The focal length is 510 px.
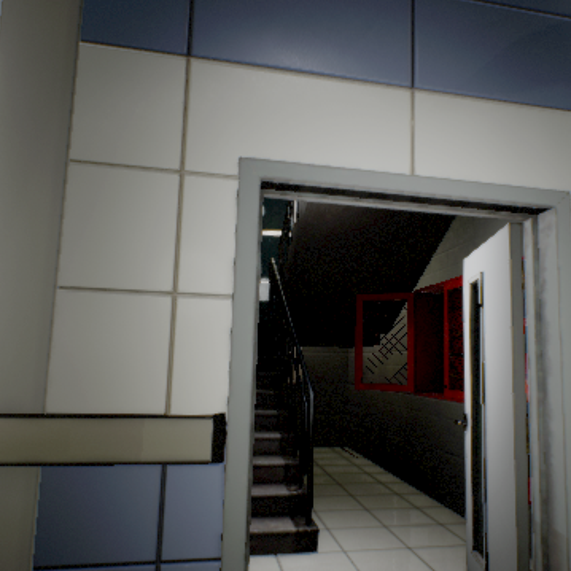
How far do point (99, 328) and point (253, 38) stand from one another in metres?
1.38

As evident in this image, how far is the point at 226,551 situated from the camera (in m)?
1.89

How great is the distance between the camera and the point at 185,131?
2.13m

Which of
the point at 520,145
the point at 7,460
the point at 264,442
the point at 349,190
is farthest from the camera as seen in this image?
the point at 264,442

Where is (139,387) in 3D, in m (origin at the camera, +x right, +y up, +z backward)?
(-0.55, -0.39, -1.96)

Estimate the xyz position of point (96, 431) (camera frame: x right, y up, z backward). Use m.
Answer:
(-0.68, -0.53, -1.87)

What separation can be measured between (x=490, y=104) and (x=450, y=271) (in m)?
2.80

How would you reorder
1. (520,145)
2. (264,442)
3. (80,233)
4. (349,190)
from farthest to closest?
(264,442) → (520,145) → (349,190) → (80,233)

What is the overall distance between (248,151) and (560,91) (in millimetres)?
1584

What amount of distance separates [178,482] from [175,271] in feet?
2.66

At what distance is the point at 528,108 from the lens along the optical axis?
2413 millimetres

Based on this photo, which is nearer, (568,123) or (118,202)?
(118,202)

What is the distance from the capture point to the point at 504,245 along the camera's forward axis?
263 cm

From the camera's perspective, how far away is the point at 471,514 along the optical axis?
10.2 feet

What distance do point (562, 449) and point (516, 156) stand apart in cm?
135

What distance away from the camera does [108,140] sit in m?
2.07

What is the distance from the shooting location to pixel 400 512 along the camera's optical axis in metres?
4.58

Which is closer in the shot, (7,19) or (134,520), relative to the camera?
(134,520)

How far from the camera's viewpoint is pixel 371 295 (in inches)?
210

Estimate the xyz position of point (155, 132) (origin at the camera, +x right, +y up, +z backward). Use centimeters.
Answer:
(-52, 62, -211)

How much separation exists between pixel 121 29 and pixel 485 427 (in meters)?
2.72

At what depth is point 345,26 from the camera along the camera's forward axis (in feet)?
7.60

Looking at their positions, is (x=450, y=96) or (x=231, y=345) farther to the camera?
(x=450, y=96)
